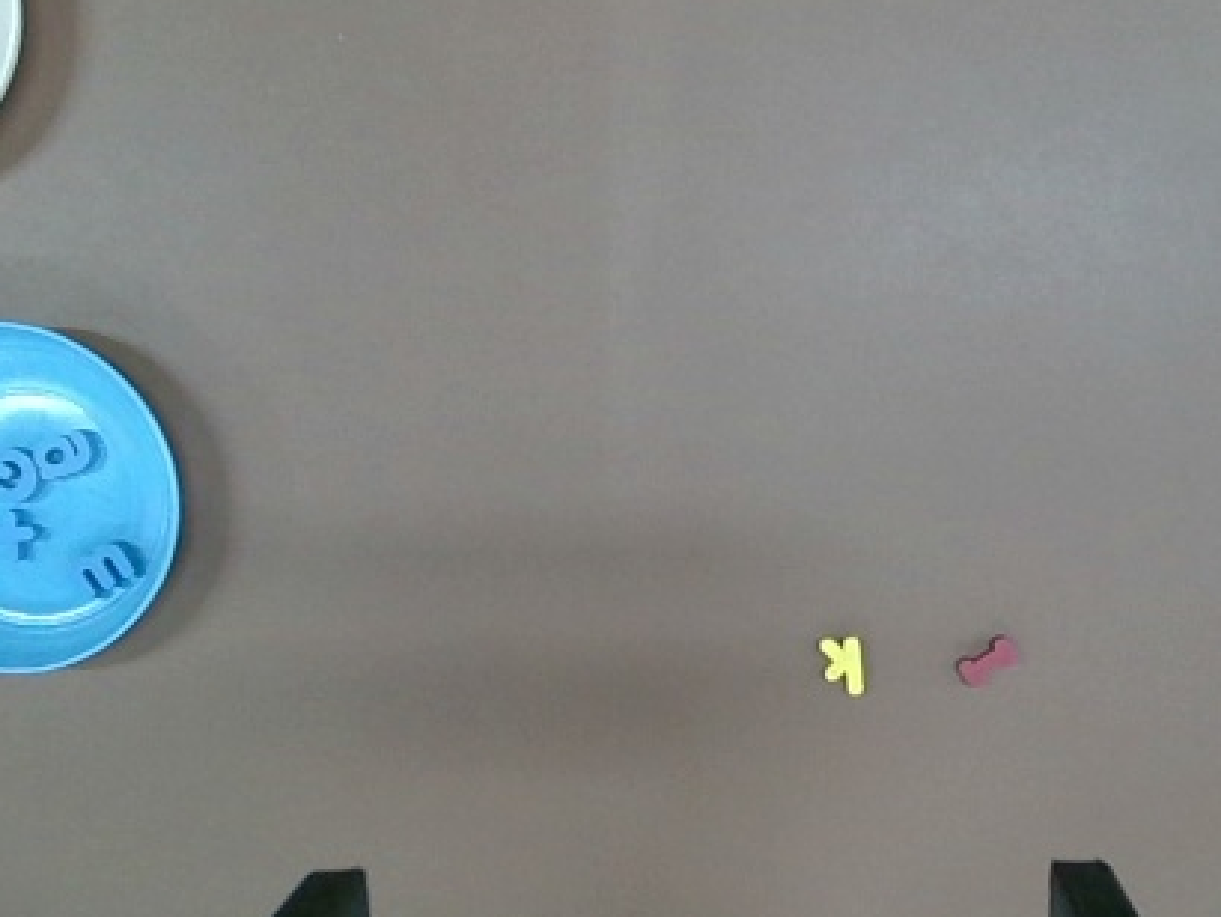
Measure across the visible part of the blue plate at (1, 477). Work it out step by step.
Physical span ≈ 19.8 cm
Edge pixels: (2, 323), (2, 671)
Span in the image = 671 - 323 = 348 px
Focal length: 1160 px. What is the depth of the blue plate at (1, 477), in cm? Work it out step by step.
Depth = focal length · physical span / span in the image = 1160 · 19.8 / 348 = 66.0 cm
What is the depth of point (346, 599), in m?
0.665
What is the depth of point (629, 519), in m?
0.656
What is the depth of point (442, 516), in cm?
65.8
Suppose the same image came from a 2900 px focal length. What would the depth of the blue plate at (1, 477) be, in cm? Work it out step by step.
Depth = focal length · physical span / span in the image = 2900 · 19.8 / 348 = 165.0 cm
